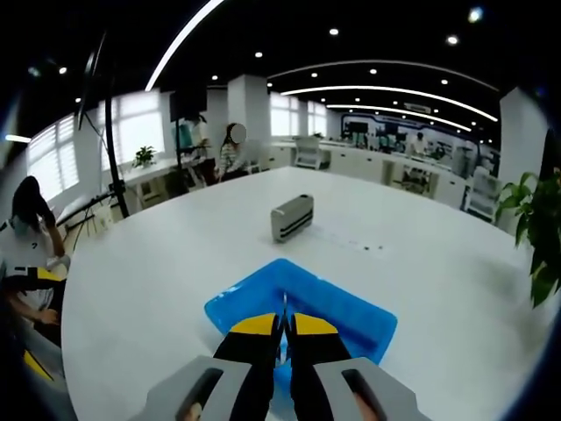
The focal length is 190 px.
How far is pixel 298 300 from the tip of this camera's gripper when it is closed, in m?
0.111

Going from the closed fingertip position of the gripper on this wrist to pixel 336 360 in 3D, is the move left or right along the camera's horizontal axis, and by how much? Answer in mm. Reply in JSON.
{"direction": "right", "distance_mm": 17}

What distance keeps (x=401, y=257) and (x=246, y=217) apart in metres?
0.372

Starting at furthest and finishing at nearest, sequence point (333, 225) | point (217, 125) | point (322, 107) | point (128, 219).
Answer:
point (322, 107) > point (217, 125) > point (128, 219) > point (333, 225)

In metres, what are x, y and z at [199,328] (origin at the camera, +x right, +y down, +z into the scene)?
(-0.105, 0.131, 0.190)

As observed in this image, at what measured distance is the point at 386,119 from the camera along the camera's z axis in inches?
173.02

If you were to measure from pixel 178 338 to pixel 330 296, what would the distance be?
0.195m

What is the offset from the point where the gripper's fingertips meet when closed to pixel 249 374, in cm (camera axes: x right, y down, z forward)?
(-1.5, -1.1, -7.9)

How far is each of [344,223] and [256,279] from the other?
0.296 m

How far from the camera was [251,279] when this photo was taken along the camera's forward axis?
8.24 inches

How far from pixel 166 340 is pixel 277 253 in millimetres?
238

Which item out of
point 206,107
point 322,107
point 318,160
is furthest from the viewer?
point 322,107

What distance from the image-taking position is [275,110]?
4844 millimetres

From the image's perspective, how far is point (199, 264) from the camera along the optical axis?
304 millimetres

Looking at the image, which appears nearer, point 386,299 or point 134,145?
point 386,299

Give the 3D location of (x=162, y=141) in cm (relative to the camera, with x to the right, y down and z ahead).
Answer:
(-282.5, -194.3, 336.0)

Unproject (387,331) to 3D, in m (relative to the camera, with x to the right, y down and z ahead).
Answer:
(0.103, 0.104, 0.138)

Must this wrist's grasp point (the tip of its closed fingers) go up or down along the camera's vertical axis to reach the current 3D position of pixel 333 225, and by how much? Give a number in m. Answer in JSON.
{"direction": "up", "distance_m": 0.058}

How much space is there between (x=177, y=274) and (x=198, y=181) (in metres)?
2.183

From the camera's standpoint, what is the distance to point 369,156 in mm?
2162

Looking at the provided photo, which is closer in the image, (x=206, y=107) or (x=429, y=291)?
(x=429, y=291)

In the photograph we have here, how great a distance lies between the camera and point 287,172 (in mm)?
941

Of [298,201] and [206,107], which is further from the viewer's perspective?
[206,107]

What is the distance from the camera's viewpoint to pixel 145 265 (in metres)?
0.289

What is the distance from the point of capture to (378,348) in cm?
12.4

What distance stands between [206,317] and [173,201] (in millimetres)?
554

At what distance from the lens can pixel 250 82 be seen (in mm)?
3187
